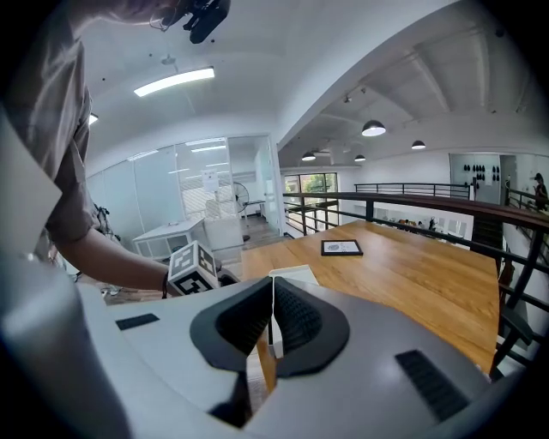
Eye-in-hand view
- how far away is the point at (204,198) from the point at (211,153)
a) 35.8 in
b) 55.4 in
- a
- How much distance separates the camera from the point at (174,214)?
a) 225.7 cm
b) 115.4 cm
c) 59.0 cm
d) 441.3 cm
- a
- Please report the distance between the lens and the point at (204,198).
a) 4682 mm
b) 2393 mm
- b
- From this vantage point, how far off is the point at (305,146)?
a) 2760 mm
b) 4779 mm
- b
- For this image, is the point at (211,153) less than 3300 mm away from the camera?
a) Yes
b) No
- a
